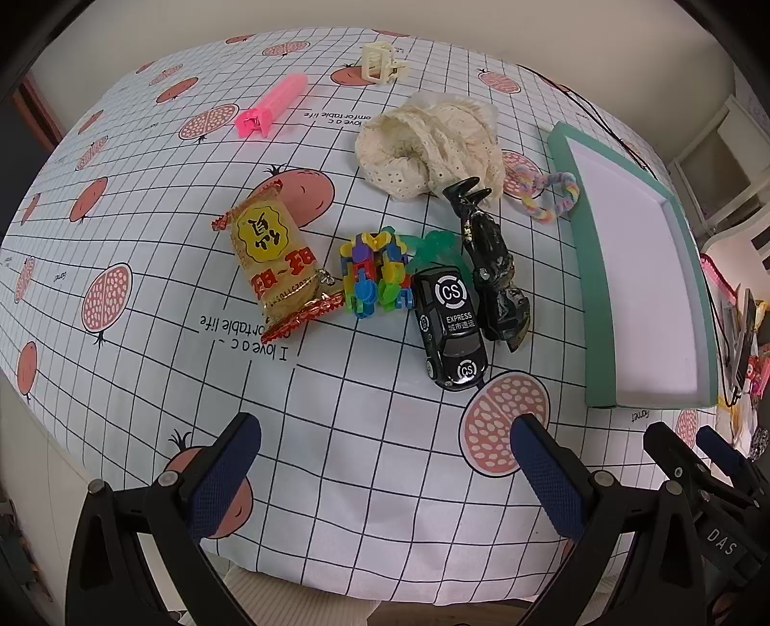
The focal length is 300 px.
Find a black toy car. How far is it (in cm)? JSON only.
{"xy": [453, 342], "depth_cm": 15.2}
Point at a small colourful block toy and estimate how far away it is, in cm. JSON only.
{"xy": [373, 261], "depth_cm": 14.9}
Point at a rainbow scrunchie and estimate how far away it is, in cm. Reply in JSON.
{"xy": [530, 181], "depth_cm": 21.0}
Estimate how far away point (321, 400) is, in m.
0.164
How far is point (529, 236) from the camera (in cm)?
20.6
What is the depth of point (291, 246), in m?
0.158
